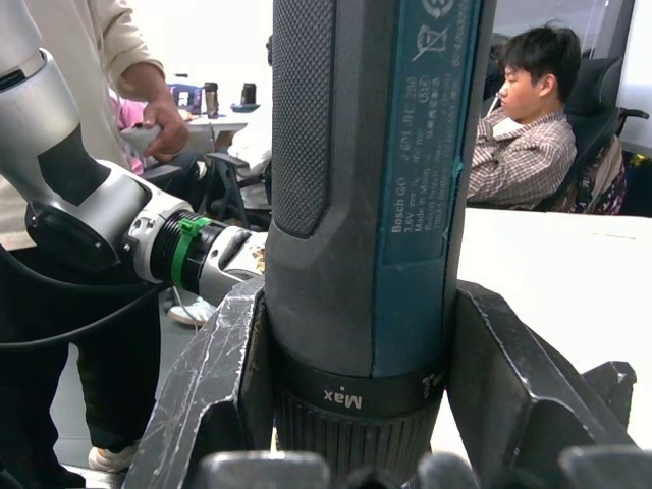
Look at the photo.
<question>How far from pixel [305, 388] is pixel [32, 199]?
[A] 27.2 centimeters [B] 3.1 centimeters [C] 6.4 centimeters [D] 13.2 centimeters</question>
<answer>[A] 27.2 centimeters</answer>
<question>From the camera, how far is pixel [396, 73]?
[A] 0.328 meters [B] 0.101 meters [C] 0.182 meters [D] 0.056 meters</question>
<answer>[D] 0.056 meters</answer>
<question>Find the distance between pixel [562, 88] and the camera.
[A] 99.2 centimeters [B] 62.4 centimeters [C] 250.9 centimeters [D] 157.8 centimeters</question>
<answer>[A] 99.2 centimeters</answer>
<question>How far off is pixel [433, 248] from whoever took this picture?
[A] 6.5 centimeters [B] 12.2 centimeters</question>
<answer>[A] 6.5 centimeters</answer>
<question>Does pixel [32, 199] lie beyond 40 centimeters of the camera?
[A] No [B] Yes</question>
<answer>[A] No</answer>
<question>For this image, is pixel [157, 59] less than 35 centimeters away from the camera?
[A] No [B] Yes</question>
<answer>[A] No</answer>
